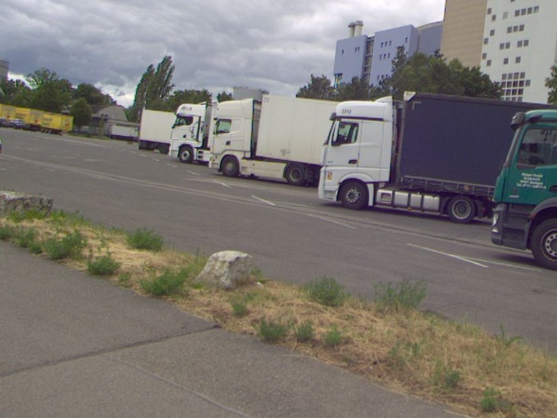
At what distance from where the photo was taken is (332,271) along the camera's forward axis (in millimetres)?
8805

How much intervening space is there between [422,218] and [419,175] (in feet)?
4.65

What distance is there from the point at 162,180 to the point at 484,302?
21.5 meters

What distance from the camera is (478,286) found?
29.0ft

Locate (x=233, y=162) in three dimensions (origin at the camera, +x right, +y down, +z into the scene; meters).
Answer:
(-2.13, -2.26, 33.04)

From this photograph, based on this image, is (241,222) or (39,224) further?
(241,222)

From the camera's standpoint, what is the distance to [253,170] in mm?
32371

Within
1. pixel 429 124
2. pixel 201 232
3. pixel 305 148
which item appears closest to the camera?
pixel 201 232

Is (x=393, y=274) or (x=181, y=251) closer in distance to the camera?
(x=181, y=251)

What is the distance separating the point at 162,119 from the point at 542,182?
56602 millimetres

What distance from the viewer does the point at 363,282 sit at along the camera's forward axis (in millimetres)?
8202

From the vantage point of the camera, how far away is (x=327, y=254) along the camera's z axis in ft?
34.5

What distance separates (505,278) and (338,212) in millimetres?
11117

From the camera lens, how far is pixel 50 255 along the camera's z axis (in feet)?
22.8

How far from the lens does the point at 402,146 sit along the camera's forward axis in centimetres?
2126

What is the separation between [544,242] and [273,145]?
20.6 metres

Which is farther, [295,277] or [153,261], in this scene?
[295,277]

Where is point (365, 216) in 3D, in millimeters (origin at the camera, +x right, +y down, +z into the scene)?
(2805, 214, 20601)

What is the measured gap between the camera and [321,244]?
1177 cm

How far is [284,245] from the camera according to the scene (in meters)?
11.0

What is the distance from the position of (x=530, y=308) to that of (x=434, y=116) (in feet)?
45.8

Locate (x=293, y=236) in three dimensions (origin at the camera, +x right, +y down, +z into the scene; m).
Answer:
(0.32, 0.49, 12.65)

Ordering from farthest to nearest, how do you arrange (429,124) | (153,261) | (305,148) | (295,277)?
(305,148) > (429,124) > (295,277) > (153,261)
